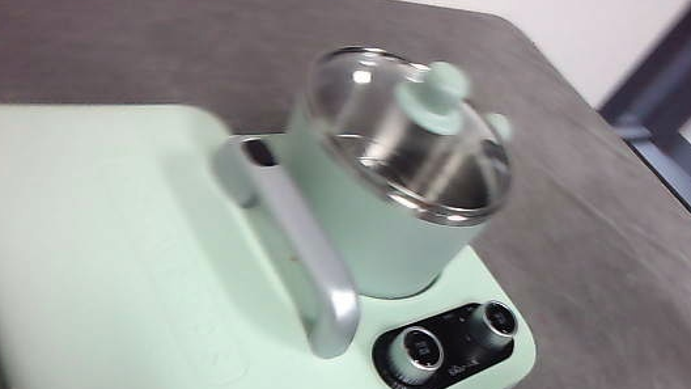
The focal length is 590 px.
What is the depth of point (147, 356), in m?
0.281
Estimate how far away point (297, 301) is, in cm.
33.0
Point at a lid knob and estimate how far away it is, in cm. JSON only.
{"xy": [431, 101], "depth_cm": 37.1}
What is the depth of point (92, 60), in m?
0.512
